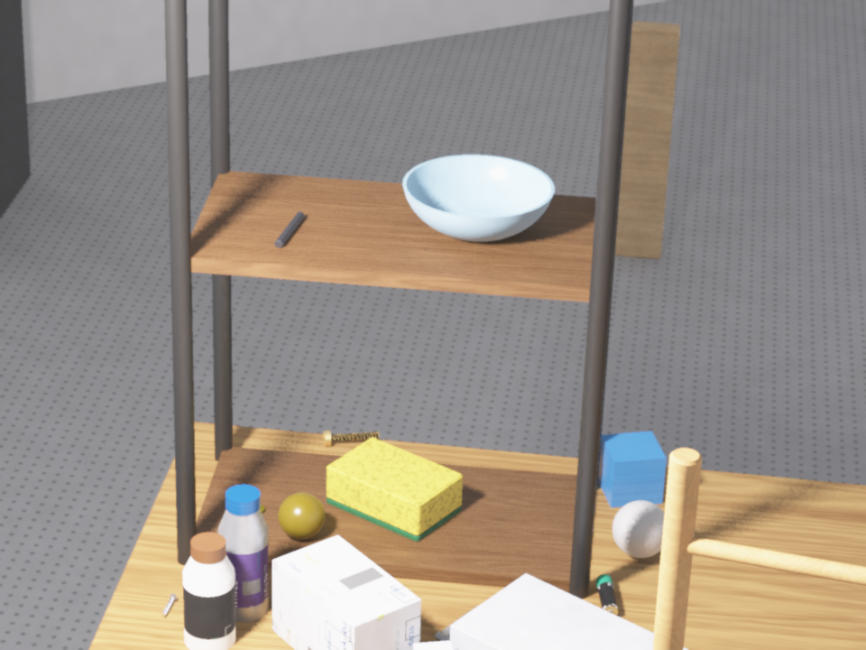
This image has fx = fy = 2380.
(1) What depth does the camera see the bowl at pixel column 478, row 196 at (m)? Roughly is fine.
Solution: 2.1
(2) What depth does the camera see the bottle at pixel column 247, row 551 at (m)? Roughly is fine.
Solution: 2.1
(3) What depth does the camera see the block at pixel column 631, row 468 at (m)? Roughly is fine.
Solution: 2.3
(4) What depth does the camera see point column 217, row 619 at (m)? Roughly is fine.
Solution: 2.0
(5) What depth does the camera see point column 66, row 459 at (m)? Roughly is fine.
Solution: 4.0
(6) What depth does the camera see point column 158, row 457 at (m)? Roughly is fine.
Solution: 4.0
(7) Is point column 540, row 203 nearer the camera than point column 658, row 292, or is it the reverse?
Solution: point column 540, row 203
